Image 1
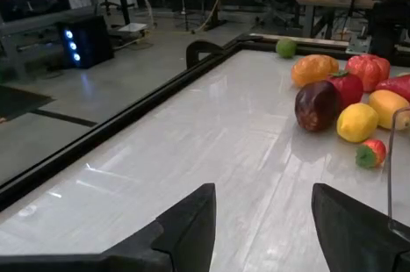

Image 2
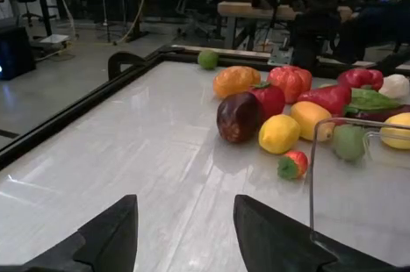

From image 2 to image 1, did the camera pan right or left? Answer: left
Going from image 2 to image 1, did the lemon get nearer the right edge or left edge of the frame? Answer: right edge
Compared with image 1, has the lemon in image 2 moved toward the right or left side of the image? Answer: left
